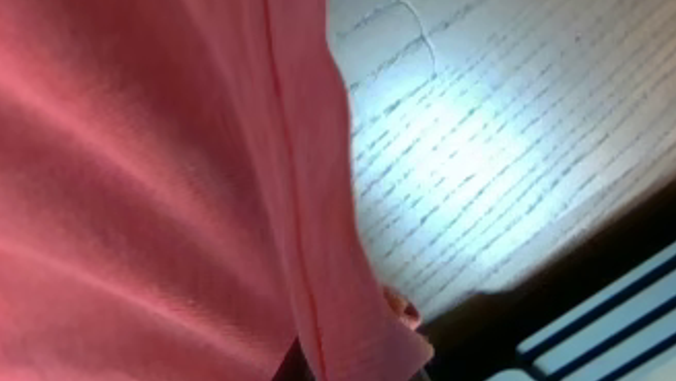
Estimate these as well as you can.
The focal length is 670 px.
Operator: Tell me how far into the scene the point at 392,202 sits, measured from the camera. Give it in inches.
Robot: 10.2 in
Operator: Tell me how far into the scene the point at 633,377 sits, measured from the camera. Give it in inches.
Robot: 11.8 in
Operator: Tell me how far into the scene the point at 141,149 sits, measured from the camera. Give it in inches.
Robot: 8.0 in
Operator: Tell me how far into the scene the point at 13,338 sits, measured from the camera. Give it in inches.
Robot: 9.7 in
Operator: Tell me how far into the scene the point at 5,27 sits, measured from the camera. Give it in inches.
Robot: 7.4 in
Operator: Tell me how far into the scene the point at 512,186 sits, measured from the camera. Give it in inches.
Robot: 10.2 in
